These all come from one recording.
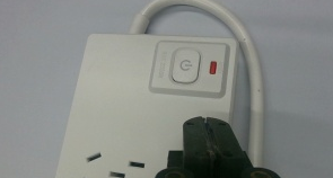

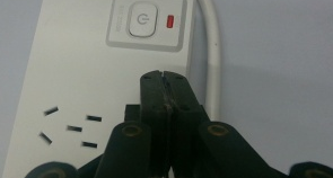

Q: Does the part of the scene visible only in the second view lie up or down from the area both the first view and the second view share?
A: down
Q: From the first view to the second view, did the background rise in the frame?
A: yes
